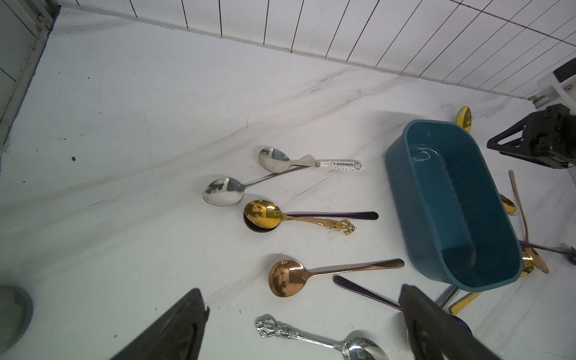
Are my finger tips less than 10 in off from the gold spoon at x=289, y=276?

yes

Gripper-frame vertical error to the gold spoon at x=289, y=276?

down: 4.8 in

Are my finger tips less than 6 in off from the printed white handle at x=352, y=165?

no

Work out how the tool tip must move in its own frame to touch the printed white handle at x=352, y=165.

right: 3.6 in, down: 1.7 in, forward: 9.7 in

